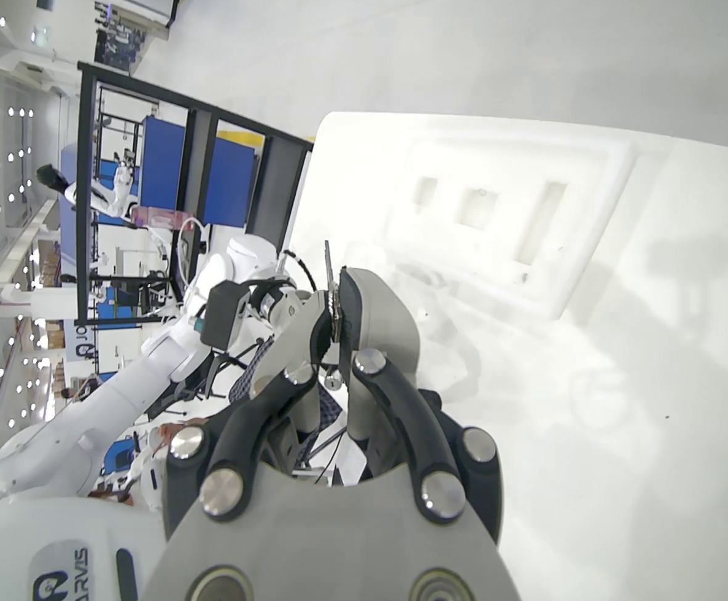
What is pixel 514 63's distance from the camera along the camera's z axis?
98.2 centimetres

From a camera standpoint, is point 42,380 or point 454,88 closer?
point 454,88

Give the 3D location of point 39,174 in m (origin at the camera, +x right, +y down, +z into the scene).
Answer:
(-2.472, -0.954, 1.849)

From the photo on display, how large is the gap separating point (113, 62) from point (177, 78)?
5.747ft

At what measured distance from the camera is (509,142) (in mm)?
370

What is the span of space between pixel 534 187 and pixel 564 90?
2.844 feet

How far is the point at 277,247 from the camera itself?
1290 millimetres

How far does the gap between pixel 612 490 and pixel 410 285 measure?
37.4cm

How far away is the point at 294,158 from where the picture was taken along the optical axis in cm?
114.3

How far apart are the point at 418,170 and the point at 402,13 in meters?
1.418

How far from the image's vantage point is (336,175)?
656 millimetres

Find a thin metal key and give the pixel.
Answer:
[331,283]

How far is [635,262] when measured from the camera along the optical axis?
12.40 inches

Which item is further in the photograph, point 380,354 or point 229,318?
point 229,318

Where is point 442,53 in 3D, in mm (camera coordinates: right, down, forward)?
(328, -1037, 1160)

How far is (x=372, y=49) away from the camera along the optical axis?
1.405 m

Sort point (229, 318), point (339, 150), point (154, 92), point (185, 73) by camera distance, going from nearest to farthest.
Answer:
point (229, 318) → point (339, 150) → point (154, 92) → point (185, 73)

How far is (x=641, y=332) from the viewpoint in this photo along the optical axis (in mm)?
313
